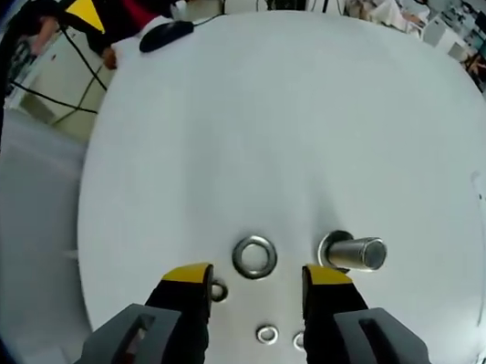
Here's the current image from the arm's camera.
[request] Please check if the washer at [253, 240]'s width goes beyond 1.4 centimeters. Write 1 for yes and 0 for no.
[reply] 1
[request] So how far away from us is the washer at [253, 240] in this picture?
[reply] About 15.0 centimeters from the camera.
